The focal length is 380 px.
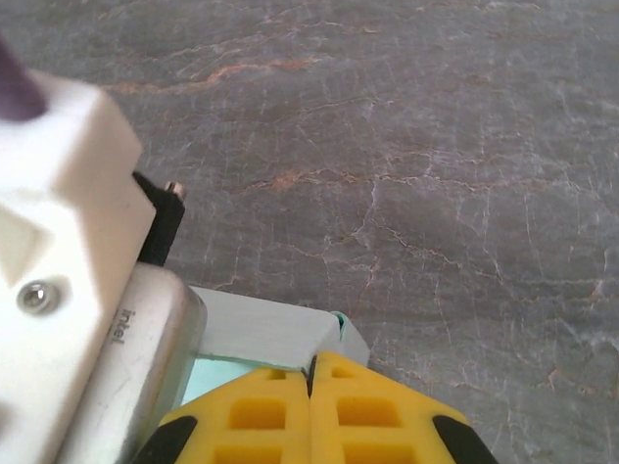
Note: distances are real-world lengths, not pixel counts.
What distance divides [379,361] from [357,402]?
6.07 inches

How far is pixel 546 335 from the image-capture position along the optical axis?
206 millimetres

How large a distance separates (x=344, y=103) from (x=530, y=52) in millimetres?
136

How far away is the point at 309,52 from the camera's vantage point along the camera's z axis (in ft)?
0.97

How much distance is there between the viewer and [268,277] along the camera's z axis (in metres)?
0.24

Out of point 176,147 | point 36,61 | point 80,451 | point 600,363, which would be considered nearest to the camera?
point 80,451

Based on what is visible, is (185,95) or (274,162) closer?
(274,162)

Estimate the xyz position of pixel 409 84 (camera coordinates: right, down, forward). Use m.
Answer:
(0.072, -0.106, 0.273)

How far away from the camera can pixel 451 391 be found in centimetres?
20.5

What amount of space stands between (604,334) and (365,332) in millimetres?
127

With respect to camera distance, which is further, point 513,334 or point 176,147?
point 176,147

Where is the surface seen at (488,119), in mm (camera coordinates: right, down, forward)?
(120, -75, 254)

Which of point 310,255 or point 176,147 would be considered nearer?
point 310,255

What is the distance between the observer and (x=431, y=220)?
0.779ft

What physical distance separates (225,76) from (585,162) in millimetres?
259

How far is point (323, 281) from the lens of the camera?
235 millimetres

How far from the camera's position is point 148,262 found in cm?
7.2

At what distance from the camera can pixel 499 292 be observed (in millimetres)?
218

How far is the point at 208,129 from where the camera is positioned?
0.29 metres

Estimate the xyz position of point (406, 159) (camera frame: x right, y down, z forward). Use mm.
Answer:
(65, -49, 254)

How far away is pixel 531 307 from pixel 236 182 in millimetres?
199

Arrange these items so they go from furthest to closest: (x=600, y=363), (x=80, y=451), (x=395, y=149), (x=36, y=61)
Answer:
(x=36, y=61) > (x=395, y=149) > (x=600, y=363) > (x=80, y=451)
